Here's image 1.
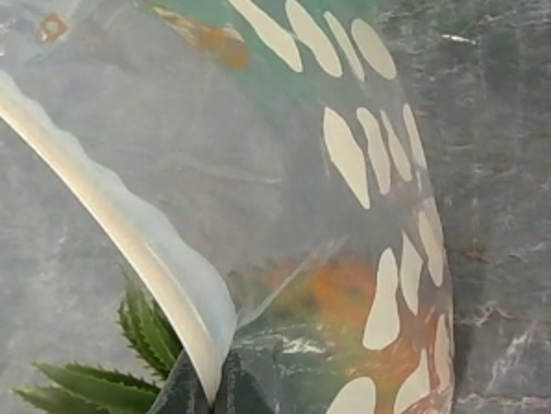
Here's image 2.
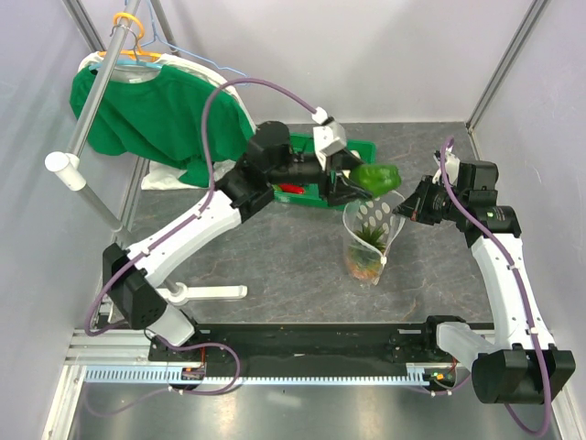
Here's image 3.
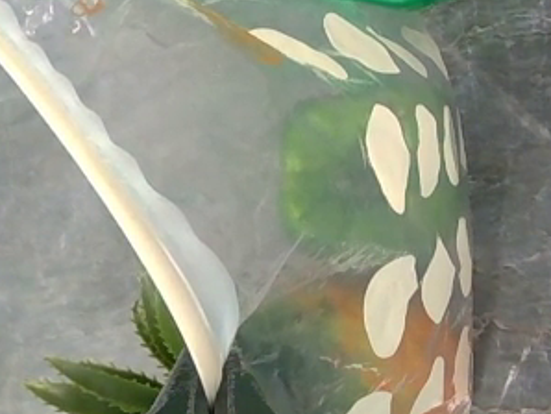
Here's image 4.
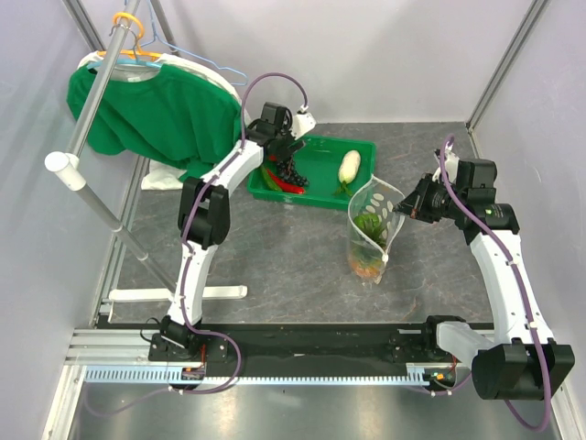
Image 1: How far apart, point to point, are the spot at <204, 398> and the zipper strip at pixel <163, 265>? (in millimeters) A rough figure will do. 24 mm
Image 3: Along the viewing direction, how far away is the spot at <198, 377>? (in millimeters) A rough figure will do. 122 mm
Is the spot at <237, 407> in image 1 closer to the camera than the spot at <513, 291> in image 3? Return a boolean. True
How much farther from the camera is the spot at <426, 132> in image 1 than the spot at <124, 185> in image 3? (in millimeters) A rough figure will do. 228 mm
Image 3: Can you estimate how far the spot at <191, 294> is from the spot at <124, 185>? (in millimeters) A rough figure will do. 22 mm
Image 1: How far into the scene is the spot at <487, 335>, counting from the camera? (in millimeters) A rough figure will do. 338 mm
